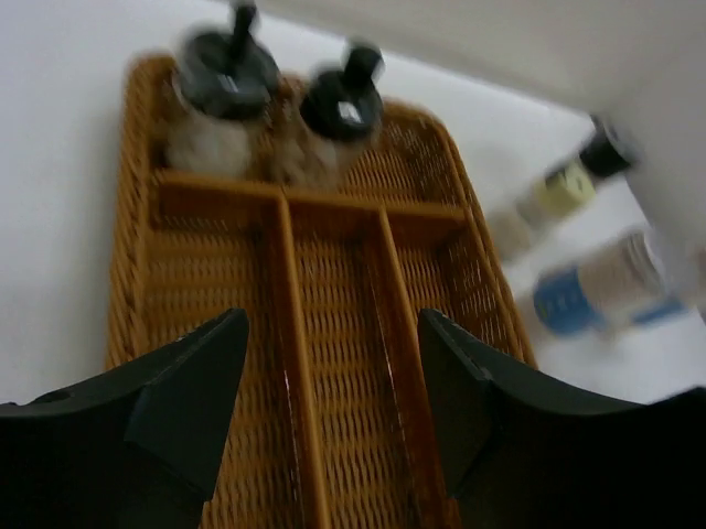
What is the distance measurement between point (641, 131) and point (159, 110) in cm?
80.5

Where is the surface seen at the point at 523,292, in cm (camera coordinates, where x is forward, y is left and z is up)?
(47.4, -19.7, -2.4)

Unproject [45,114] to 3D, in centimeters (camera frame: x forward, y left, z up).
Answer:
(33.9, 23.9, 12.5)

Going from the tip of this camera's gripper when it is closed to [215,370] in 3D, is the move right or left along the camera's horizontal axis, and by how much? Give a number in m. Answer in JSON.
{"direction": "left", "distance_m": 0.030}

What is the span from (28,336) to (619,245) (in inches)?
17.26

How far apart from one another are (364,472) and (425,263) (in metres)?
0.199

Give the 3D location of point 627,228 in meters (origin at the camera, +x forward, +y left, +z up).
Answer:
(0.643, -0.426, 0.064)

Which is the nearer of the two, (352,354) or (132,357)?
(132,357)

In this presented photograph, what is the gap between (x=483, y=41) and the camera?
59.7cm

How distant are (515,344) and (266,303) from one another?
0.202 metres

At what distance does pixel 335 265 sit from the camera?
14.69 inches

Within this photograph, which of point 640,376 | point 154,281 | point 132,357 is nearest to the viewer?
point 132,357

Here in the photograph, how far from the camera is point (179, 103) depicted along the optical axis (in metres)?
0.295

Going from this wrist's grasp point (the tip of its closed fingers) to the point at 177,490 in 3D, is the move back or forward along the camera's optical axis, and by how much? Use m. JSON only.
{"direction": "back", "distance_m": 0.061}

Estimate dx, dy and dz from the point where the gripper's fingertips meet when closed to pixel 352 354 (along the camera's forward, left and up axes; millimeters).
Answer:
(189, -11, -49)

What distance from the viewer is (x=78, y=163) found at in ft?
1.085

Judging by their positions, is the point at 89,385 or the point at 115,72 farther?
the point at 115,72

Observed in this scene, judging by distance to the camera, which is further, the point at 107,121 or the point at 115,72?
the point at 115,72

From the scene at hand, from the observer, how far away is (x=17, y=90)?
0.339 m

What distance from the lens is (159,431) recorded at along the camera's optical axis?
0.081m

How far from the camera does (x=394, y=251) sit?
345 millimetres

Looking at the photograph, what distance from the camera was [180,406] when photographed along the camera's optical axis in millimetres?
90

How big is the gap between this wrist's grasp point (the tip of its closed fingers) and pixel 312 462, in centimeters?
13.1

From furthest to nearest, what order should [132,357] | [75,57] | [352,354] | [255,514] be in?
[75,57] → [352,354] → [255,514] → [132,357]

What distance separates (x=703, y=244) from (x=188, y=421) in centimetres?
81.6

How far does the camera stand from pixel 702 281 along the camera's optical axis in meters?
0.395

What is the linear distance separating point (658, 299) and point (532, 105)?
495mm
